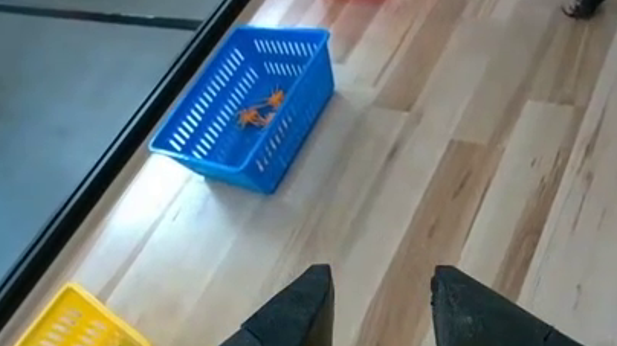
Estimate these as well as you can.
Q1. What depth does the camera see the spot at column 269, row 127 at? Give it in meters. Reply in plain English.
A1. 0.39 metres from the camera.

Q2. How long would a straight line from the spot at column 95, row 58 to the spot at column 17, row 25 be? Give it in meters. Reply in plain English.
A2. roughly 1.04 metres

Q3. Estimate how far the spot at column 109, row 80 lies from the spot at column 184, row 14 in the physical scene. Give it in meters. Reply in plain English.
A3. 0.48 metres

Q4. If I drew a straight line from the spot at column 269, row 127 to the spot at column 35, row 110, how long would it be? Give it in meters. Reply in plain English.
A4. ~2.53 metres

Q5. What's farther from the viewpoint: the spot at column 35, row 110 or the spot at column 17, row 25? Reply in plain English.
A5. The spot at column 17, row 25, I'd say.

Q6. The spot at column 184, row 14 — depth? Give it in meters. Reply in plain English.
A6. Roughly 2.52 metres from the viewpoint.

